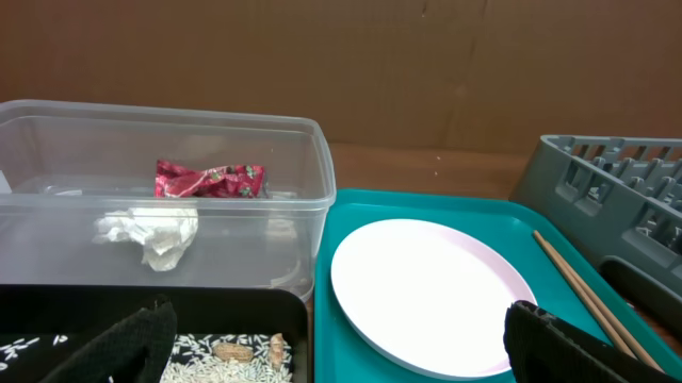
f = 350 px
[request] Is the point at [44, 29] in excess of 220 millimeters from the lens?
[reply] Yes
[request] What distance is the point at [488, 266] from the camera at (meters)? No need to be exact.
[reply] ~0.36 meters
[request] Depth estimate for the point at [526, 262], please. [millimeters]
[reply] ~393 millimeters
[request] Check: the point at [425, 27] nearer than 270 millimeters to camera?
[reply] No
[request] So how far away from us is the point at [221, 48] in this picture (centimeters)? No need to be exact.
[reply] ~52 centimeters
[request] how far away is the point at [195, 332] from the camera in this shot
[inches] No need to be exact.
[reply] ~10 inches
